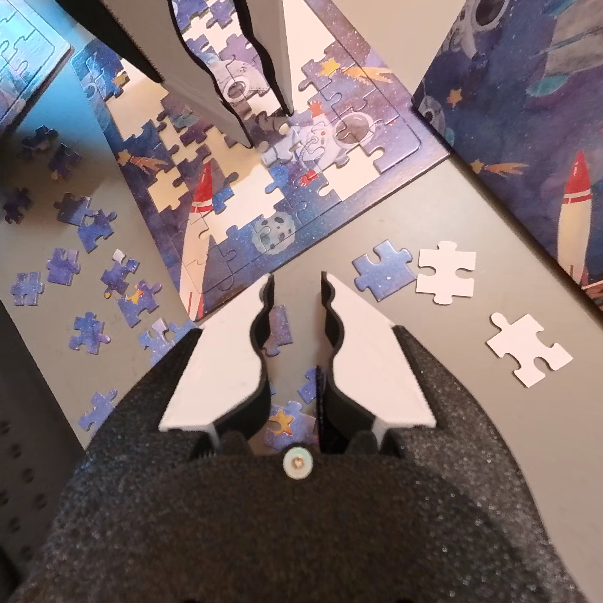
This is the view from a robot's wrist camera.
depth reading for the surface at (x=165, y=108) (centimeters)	21.8
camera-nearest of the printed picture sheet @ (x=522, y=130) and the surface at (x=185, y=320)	printed picture sheet @ (x=522, y=130)
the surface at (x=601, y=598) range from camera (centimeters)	12.2
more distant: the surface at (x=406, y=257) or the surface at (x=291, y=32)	surface at (x=291, y=32)
